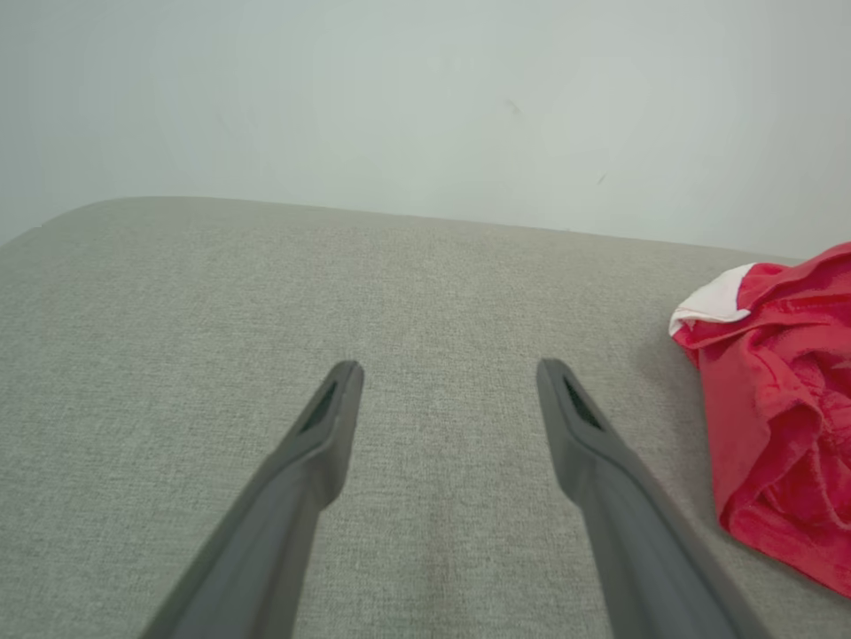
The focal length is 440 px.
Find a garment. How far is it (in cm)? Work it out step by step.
Position in the image: (831, 455)
Edge pixels: (799, 569), (826, 251)
Apparent size = √((826 − 799)² + (569 − 251)²) = 319 px
Real size ≈ 14.1 cm
Distance = focal length × real size ÷ apparent size = 440 × 14.1 ÷ 319 = 19.4 cm
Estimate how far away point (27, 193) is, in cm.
67.0
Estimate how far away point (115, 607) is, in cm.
13.9
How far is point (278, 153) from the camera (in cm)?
64.3
